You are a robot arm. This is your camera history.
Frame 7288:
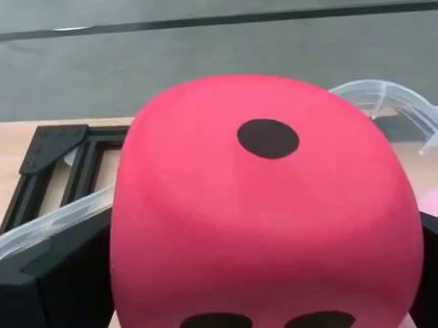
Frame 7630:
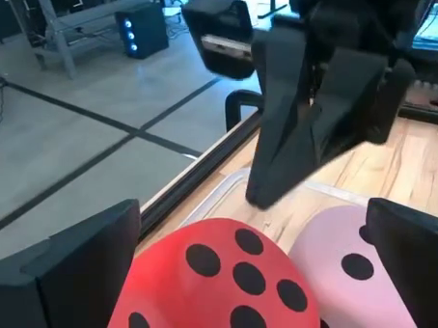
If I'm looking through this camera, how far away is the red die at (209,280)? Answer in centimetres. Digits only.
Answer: 13.1
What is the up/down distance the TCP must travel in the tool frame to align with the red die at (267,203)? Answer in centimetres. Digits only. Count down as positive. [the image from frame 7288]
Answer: -2.1
